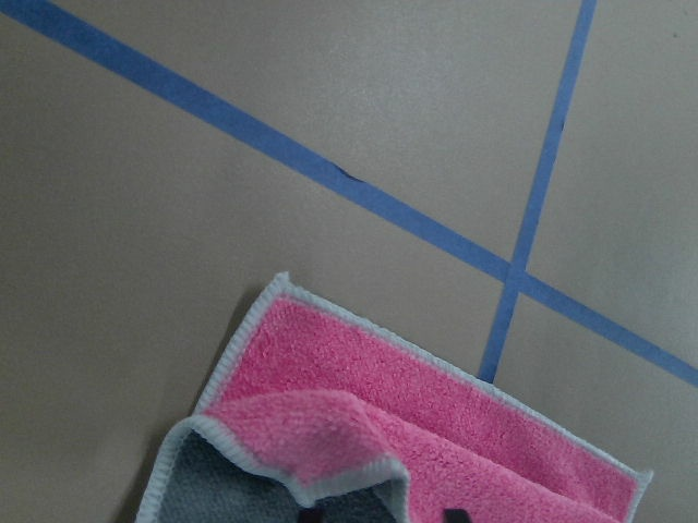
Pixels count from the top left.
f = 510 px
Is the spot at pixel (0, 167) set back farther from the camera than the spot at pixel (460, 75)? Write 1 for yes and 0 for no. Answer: 0
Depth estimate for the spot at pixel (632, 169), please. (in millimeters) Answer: 280mm
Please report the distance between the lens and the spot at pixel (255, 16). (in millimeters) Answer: 182mm
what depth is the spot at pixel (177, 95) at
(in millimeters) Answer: 169mm
